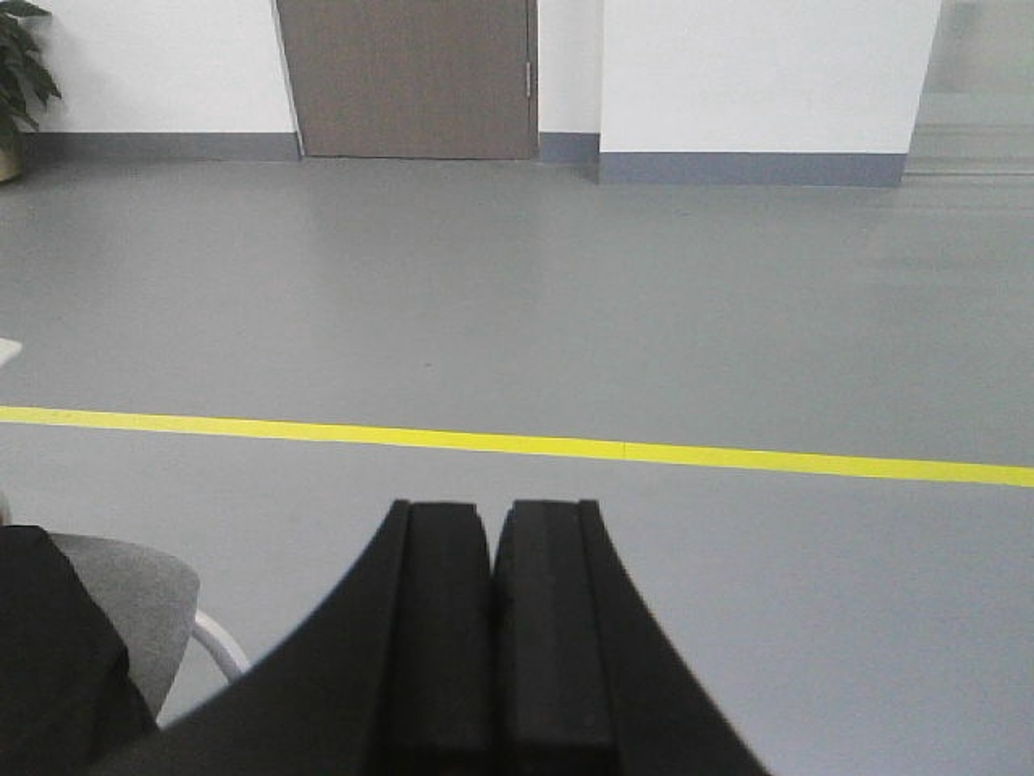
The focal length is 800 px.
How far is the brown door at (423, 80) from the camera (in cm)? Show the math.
Real size ~ 92.6 cm
Edge pixels: (290, 80), (537, 80)
Apparent size = 537 - 290 = 247 px
Distance from the camera = focal length * real size / apparent size = 800 * 92.6 / 247 = 299.9 cm
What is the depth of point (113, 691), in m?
0.574
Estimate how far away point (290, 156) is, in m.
3.149
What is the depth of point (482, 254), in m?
2.314
